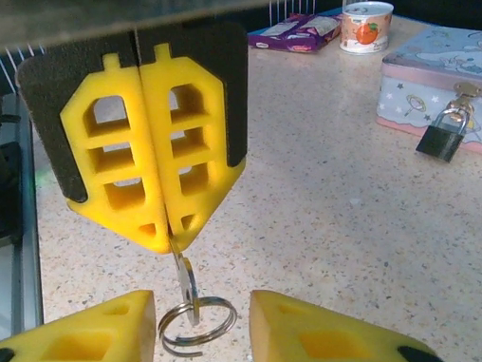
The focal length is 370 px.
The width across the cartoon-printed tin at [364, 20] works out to 6.9 cm.
